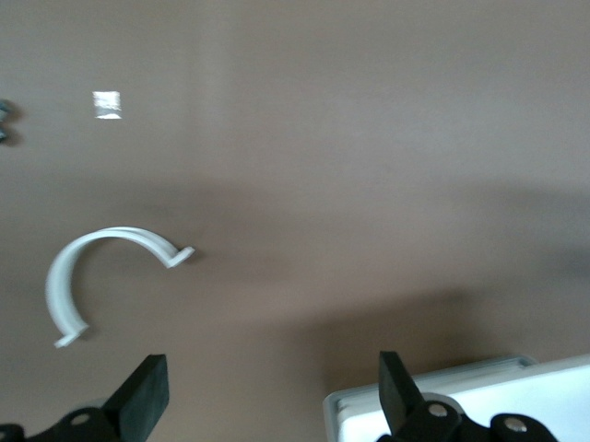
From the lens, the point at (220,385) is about 47.8 cm away.
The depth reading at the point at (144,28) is 39.1 cm.
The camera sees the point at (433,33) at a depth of 40.8 cm.
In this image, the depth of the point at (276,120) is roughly 41.7 cm.
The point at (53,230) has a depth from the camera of 42.8 cm.
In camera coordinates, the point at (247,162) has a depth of 42.4 cm.
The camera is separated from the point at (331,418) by 44.7 cm.
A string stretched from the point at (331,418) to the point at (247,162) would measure 33.5 cm.
